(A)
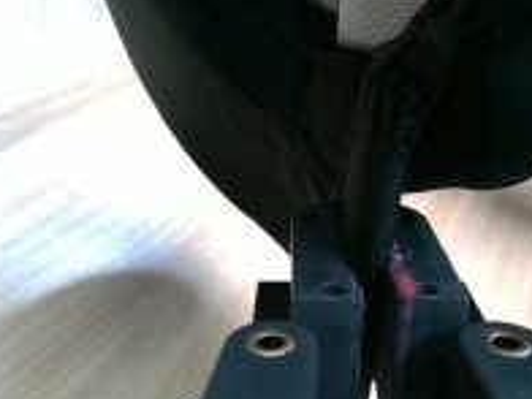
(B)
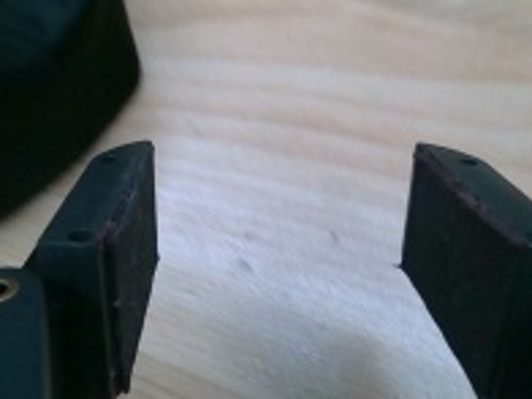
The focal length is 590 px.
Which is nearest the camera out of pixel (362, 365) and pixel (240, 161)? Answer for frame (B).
pixel (362, 365)

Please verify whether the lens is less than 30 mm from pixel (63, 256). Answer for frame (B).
no

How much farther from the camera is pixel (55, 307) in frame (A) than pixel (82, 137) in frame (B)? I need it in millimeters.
77

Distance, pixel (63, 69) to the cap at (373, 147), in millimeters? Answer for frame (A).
273

